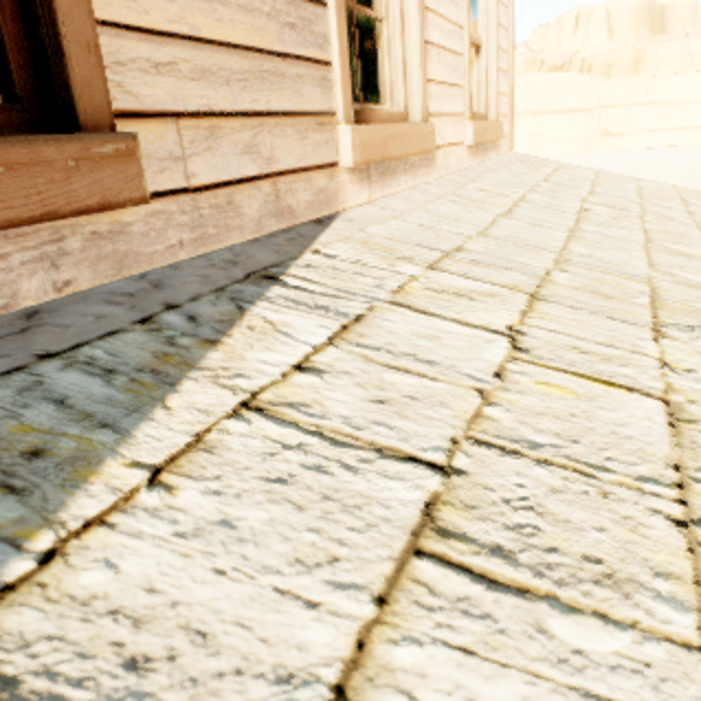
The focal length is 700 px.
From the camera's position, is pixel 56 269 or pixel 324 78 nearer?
pixel 56 269

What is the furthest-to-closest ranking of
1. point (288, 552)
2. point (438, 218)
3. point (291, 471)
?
1. point (438, 218)
2. point (291, 471)
3. point (288, 552)

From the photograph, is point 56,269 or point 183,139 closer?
point 56,269

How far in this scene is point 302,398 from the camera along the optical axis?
3.59 feet

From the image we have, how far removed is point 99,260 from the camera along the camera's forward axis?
4.73 ft

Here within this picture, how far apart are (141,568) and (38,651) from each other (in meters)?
0.13

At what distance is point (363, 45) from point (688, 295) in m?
2.06

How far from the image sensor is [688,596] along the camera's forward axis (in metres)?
0.77

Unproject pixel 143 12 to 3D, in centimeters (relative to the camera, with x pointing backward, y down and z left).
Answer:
(-159, -70, 44)

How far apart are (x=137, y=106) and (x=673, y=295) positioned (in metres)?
1.71

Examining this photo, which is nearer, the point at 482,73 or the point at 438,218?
the point at 438,218

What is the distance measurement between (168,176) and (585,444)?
1104 millimetres

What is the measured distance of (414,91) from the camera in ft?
11.9

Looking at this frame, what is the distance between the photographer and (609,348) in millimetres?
1635

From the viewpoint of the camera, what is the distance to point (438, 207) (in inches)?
125

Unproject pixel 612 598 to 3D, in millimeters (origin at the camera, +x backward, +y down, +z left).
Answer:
(-742, 274, -287)

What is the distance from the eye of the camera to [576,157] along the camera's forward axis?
7903cm

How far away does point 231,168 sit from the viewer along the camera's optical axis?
194 cm

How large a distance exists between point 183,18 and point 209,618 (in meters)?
1.52

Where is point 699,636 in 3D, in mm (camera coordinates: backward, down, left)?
(-706, 302, -368)

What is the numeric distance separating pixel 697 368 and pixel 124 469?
4.33ft

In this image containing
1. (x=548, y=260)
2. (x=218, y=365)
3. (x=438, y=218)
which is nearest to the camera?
(x=218, y=365)

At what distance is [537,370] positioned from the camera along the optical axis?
55.3 inches
